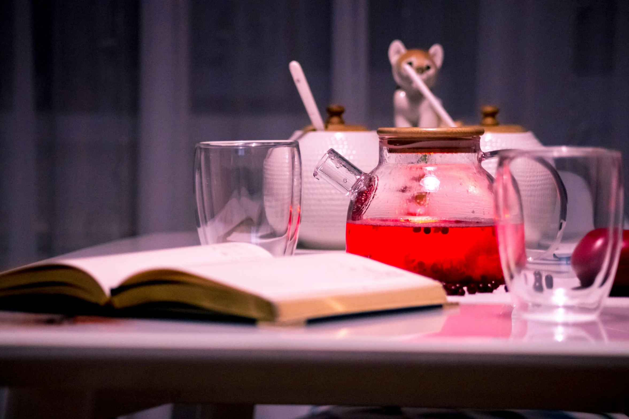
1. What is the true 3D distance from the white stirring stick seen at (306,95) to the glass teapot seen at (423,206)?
approximately 0.244 m
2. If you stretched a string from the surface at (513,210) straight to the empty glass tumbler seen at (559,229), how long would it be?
approximately 0.041 m
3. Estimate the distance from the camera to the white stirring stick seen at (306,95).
approximately 0.962 m
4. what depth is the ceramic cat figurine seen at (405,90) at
approximately 1.040 m
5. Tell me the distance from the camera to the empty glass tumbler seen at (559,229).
approximately 0.663 m
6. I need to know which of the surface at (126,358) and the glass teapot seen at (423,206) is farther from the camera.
the glass teapot seen at (423,206)
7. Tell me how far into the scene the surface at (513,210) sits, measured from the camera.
approximately 0.646 m
